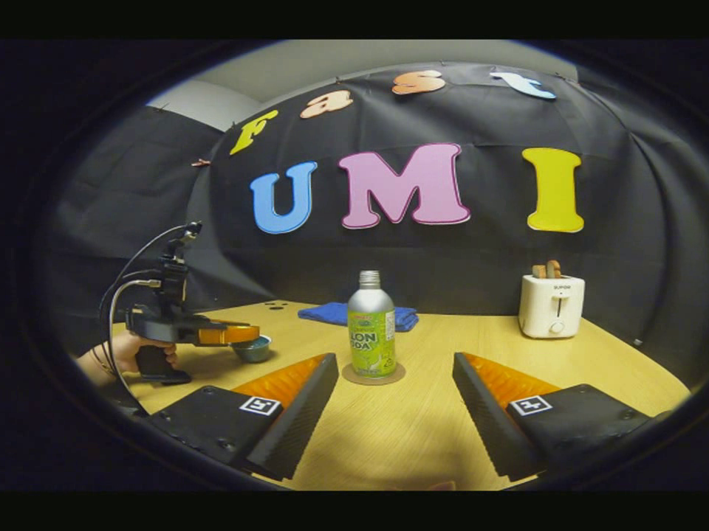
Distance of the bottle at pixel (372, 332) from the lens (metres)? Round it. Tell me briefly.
The depth of the bottle at pixel (372, 332) is 0.28 metres.
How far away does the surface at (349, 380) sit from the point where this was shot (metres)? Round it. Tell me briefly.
From the lens, the surface at (349, 380) is about 0.28 metres away.
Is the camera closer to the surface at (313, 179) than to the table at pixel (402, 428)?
No.
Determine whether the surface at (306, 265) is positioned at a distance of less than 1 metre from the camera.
Yes.
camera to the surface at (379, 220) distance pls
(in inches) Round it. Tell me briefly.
From where the picture was taken, the surface at (379, 220) is about 25 inches away.
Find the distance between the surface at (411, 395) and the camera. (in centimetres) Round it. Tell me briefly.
From the lens, the surface at (411, 395) is about 23 centimetres away.
